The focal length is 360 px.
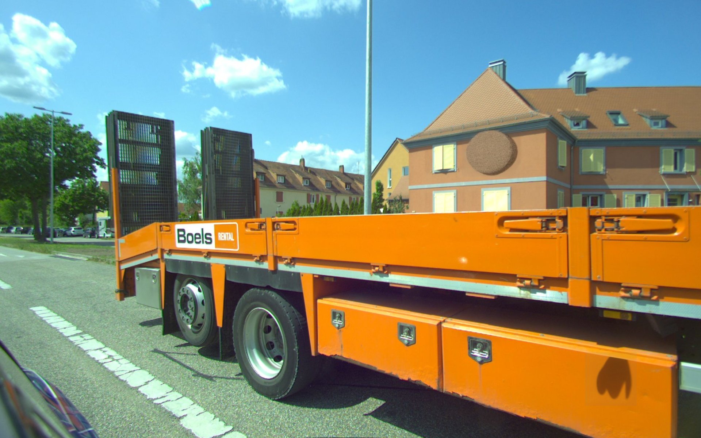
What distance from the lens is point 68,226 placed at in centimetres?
6818

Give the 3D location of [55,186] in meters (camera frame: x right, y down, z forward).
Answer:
(-24.17, -2.56, 30.39)

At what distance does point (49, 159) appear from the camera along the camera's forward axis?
3105 centimetres

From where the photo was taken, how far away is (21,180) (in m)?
28.4

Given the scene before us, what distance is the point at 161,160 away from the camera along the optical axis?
19.4ft

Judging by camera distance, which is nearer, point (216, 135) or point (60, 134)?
point (216, 135)

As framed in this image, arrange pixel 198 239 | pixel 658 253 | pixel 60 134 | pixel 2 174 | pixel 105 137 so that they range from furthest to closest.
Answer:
pixel 60 134
pixel 2 174
pixel 105 137
pixel 198 239
pixel 658 253

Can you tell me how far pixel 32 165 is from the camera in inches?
1114

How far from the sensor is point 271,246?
290 cm

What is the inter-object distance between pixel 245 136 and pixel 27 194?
37.0 m

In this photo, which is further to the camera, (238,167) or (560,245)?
(238,167)

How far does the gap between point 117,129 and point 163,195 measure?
3.76ft

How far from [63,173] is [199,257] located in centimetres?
3434

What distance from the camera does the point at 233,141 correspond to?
685 cm

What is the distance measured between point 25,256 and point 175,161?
20588 millimetres

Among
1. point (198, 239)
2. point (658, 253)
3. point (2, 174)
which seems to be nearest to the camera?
point (658, 253)

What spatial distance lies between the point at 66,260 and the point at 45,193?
20.1 meters

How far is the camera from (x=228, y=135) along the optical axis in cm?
681

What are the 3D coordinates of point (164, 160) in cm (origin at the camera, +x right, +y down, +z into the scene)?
(-297, -92, 597)

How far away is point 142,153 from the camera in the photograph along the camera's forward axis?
5.74 metres

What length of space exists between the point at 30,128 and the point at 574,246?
38237 mm

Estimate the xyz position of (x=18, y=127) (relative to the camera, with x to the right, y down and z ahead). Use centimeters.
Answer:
(-2596, -701, 2896)

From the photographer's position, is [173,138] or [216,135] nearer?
[173,138]
